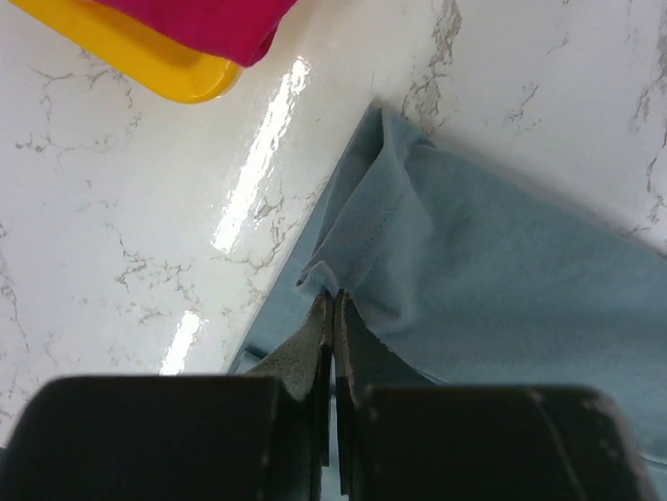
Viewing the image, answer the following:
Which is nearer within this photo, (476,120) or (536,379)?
(476,120)

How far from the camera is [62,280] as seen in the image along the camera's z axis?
0.24 meters

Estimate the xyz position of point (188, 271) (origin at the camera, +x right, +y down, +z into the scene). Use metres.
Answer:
(-0.083, 0.012, 0.236)

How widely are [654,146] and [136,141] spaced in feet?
0.82

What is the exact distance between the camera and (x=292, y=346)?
0.314 feet

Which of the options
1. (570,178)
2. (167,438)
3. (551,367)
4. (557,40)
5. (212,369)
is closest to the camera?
(167,438)

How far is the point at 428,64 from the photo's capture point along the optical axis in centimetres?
18.2

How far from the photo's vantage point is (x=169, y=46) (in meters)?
0.13

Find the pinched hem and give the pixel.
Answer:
(353, 251)

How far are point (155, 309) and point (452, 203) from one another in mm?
182

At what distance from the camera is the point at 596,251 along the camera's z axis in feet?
0.67

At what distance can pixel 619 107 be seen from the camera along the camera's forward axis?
18.4cm

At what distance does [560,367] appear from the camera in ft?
0.75

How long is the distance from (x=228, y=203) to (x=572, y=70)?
0.569 ft

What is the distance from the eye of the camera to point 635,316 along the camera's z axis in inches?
8.54

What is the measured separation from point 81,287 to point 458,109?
233 mm

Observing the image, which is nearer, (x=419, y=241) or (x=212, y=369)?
(x=419, y=241)

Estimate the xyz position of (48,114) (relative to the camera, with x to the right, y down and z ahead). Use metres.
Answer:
(-0.140, -0.067, 0.203)
